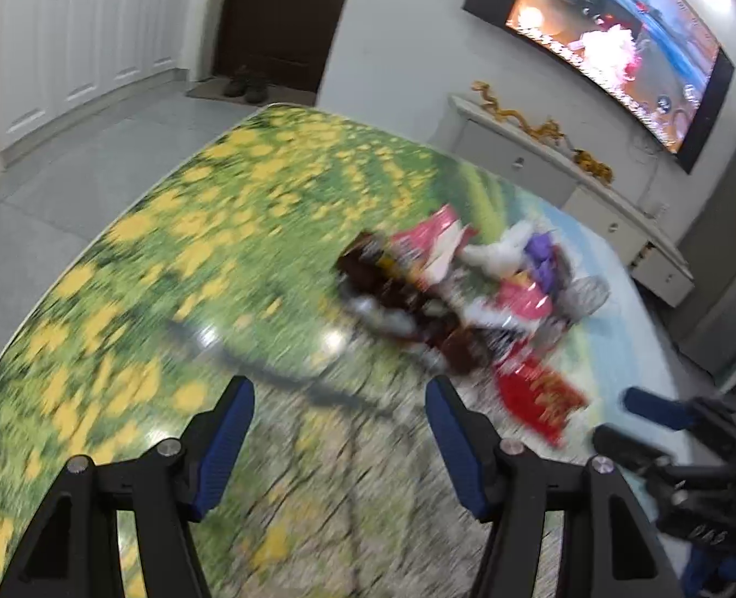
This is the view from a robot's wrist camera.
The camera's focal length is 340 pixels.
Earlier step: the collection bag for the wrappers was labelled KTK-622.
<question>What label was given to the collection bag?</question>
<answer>KTK-622</answer>
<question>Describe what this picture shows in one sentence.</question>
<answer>Open gripper fingers reach over a table printed with yellow flowers, where crumpled wrappers lie in a pile, in a room with a lit screen on the wall.</answer>
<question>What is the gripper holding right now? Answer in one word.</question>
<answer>Nothing</answer>
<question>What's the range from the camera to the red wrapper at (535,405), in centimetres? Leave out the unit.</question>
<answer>17.5</answer>
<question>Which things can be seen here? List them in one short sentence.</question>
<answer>There is a flower-print table with a pile of colourful wrappers, a low cabinet with a golden ornament, a wall-mounted screen, a dark door and some gripper fingers.</answer>
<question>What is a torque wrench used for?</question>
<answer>Tightening bolts to a set torque</answer>
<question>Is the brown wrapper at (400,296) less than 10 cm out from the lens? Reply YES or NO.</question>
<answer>NO.</answer>
